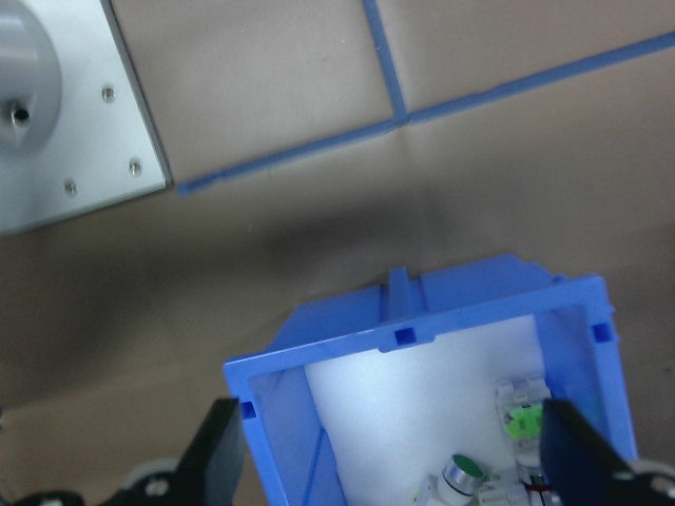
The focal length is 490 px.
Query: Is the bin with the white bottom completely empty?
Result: No, it isn't.
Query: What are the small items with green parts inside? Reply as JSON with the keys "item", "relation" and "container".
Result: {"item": "small items with green parts", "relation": "in", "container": "blue plastic bin"}
Query: which one closer to camera, the point at (8, 248) or the point near (522, 422)?
Result: The point near (522, 422)
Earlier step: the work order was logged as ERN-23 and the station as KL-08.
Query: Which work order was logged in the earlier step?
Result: ERN-23
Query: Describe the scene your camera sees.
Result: A blue plastic bin with a white bottom sits on a brown surface, with a few small white, green and silver items in its lower right part. Lines of blue tape run across the surface above it, and a silver metal plate with screws is at the upper left. Dark gripper fingers show along the bottom edge of the view.
Query: Does the point at (200, 391) lie beyond 80 cm of the camera? (yes/no)
Result: No
